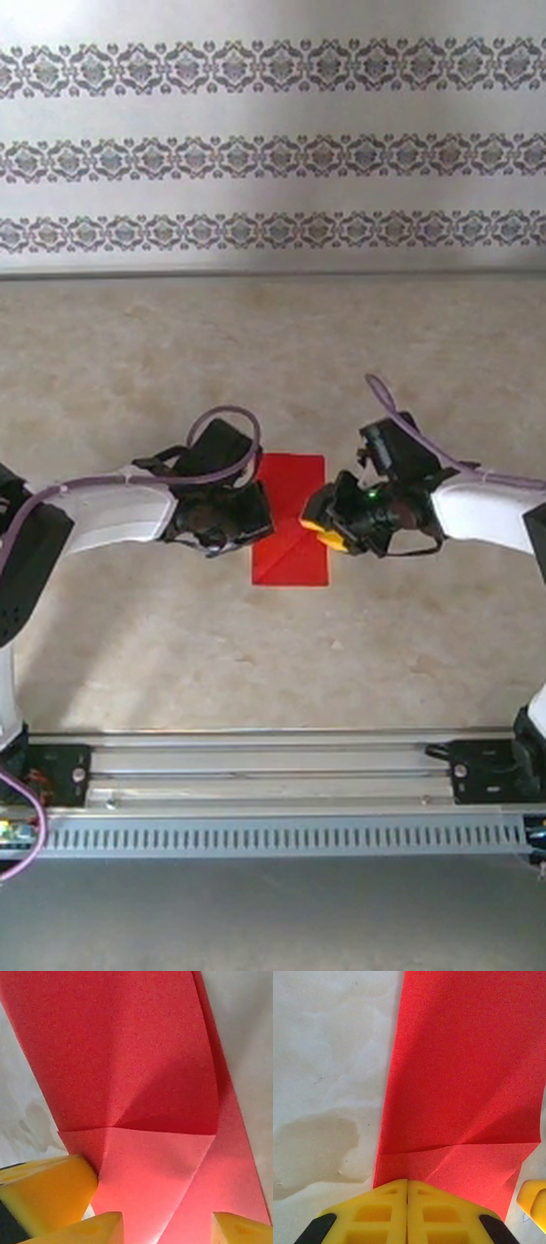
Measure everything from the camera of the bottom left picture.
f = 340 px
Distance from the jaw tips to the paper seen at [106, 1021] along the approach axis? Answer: In the pointing direction, the distance still to close between the jaws and the paper seen at [106, 1021] is 3.5 centimeters.
